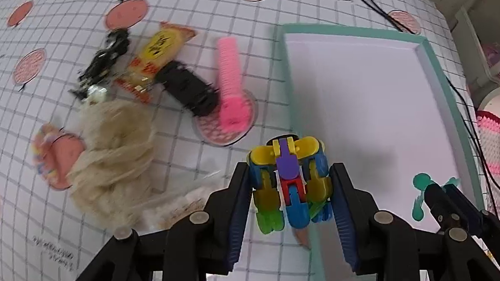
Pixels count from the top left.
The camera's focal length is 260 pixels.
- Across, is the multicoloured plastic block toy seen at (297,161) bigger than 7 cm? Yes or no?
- no
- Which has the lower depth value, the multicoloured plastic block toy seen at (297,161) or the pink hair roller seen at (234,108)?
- the multicoloured plastic block toy
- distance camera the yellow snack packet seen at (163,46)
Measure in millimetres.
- approximately 253 mm
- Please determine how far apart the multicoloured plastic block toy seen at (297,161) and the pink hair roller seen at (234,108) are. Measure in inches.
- approximately 5.7 in
